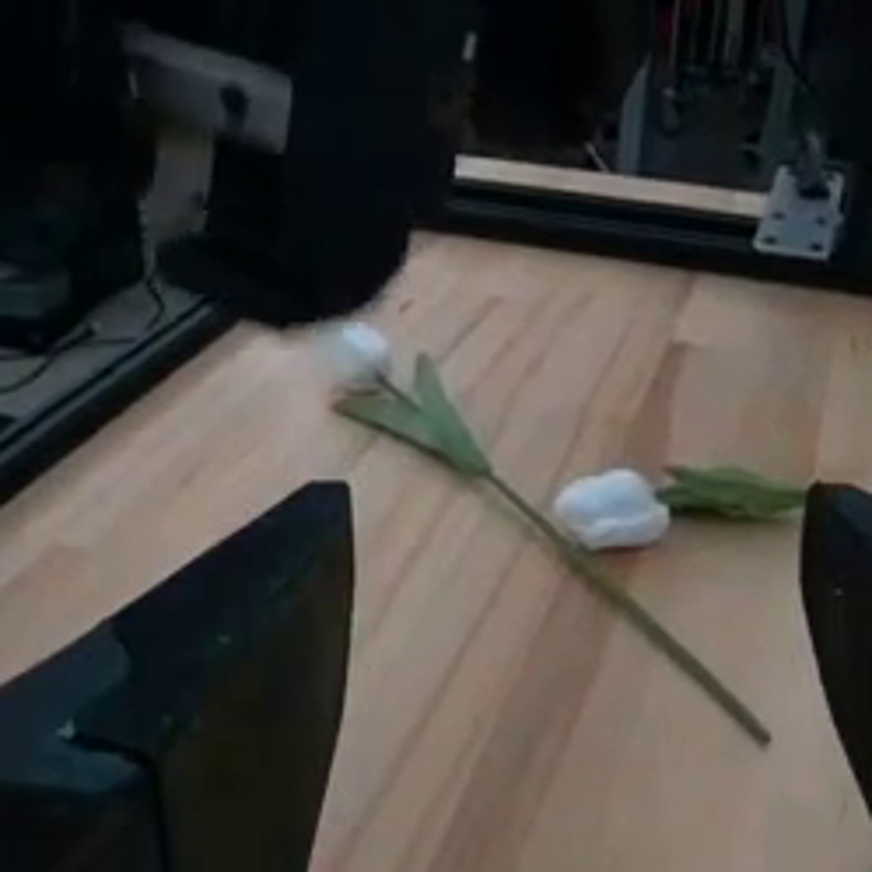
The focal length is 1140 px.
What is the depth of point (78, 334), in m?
2.49
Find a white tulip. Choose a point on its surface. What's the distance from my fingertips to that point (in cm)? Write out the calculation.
Where the fingertips would meet: at (596, 544), depth ≈ 11.0 cm
White tulip: at (611, 513), depth ≈ 49.8 cm
Forward = object depth − fingertip depth = 49.8 − 11.0 = 38.8 cm
Right of the fingertips ≈ 4.3 cm
Down from the fingertips ≈ 5.4 cm
Straight-line distance = √(forward² + right² + down²) = √(38.8² + 4.3² + 5.4²) = 39.4 cm
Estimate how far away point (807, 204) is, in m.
0.81
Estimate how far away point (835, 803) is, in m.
0.38
